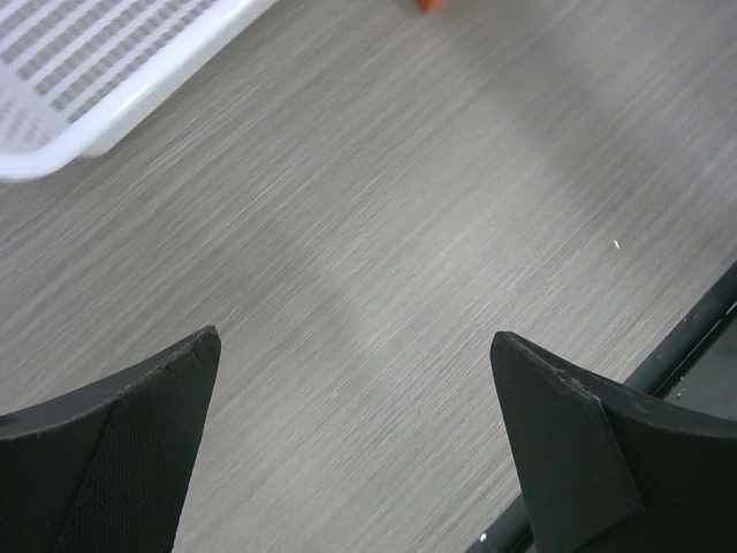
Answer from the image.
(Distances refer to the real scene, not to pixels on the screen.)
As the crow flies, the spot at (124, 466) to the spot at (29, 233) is 32 cm.
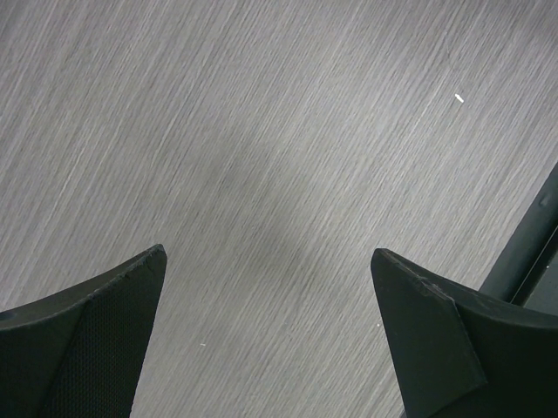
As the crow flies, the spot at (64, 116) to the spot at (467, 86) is 32 cm.
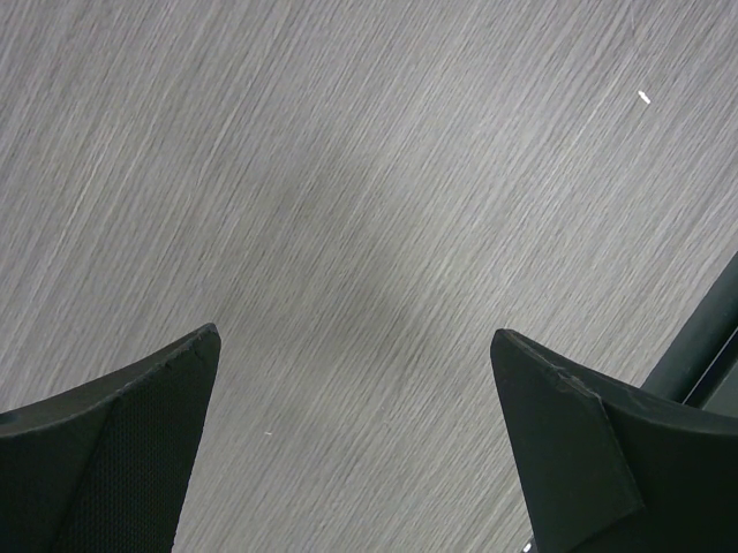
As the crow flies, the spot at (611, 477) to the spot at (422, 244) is 18 cm.
